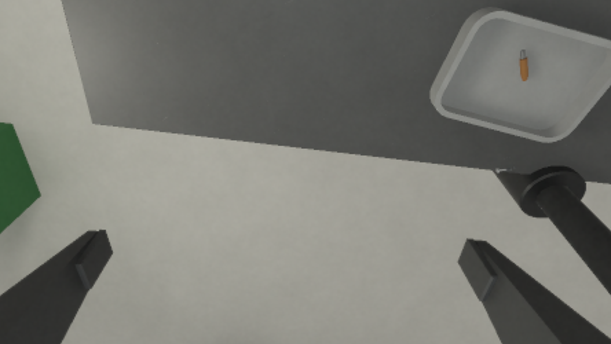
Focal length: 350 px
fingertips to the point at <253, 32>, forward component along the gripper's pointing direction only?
43.3cm
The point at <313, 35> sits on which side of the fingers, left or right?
Right
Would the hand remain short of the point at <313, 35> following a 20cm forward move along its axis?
Yep
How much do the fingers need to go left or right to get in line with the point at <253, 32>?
4.5cm left
